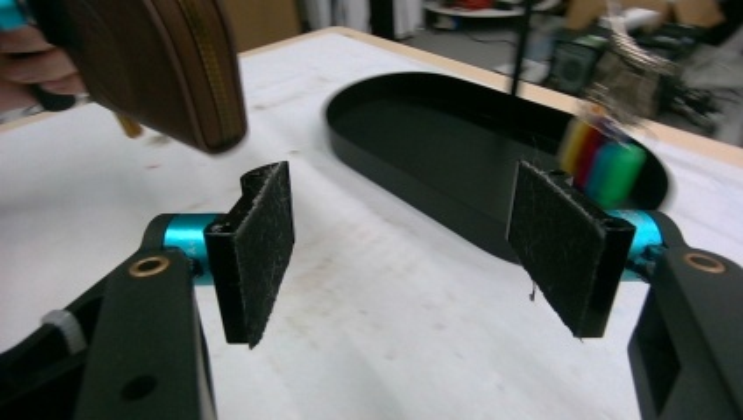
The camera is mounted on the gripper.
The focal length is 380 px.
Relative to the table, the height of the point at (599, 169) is 1.5 in.
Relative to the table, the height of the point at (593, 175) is 1.3 in.
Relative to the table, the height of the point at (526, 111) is 1.0 in.
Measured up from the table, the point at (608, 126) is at 2.6 in.
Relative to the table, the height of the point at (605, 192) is 1.0 in.
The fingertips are 4.4 in off the table.
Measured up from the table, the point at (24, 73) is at 4.7 in.
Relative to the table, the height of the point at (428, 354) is 0.0 in.
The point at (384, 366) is 0.0 in above the table.
